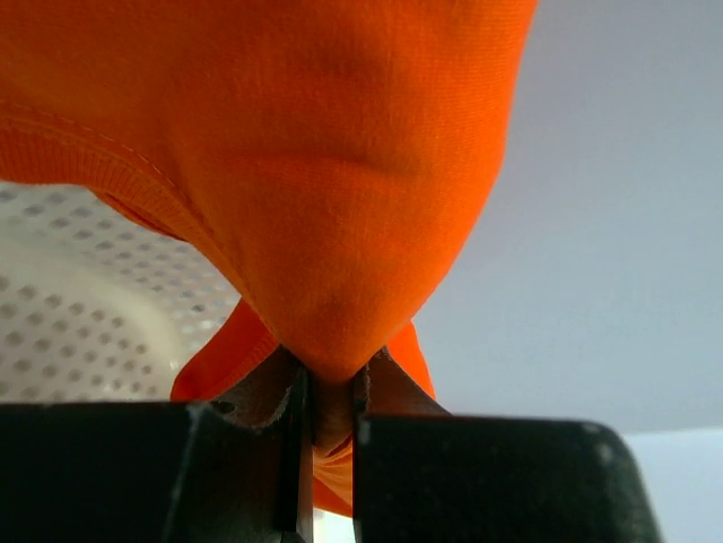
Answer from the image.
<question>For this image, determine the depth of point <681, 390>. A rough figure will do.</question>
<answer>About 49 cm.</answer>
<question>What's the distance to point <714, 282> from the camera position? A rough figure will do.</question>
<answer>About 30 cm.</answer>
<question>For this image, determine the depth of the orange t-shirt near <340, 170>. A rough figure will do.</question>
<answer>About 9 cm.</answer>
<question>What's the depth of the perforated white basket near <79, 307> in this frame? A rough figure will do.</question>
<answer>About 21 cm.</answer>
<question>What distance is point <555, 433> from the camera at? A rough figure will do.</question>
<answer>About 3 cm.</answer>
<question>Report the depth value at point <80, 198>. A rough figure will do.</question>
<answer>About 19 cm.</answer>
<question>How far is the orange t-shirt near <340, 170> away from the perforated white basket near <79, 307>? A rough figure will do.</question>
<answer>About 18 cm.</answer>
